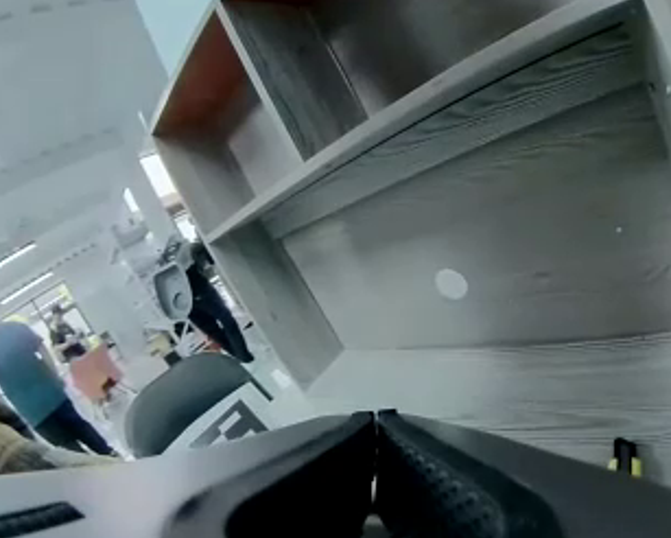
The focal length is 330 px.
Estimate depth: the spot at [396, 68].
a) 41mm b) 338mm c) 83mm d) 168mm
b
please estimate depth for the knife at [626, 453]
a) 390mm b) 196mm
b
the depth at the spot at [335, 442]?
a) 44mm b) 88mm c) 22mm
b
From this vantage point, how far off is the spot at [556, 248]?
a) 149mm b) 219mm c) 323mm
c
Which of the spot at [357, 423] or the spot at [178, 370] is the shorter distance from the camera?
a) the spot at [357, 423] b) the spot at [178, 370]
a
Kindly provide the distance between the knife at [626, 453] and the spot at [556, 248].
a) 224mm b) 143mm c) 350mm
a
Along the viewing direction, how far away is the spot at [455, 267]?
a) 646mm b) 429mm c) 285mm
b
So how far is the spot at [178, 370] from the spot at [396, 68]?
a) 1628mm b) 1071mm
b
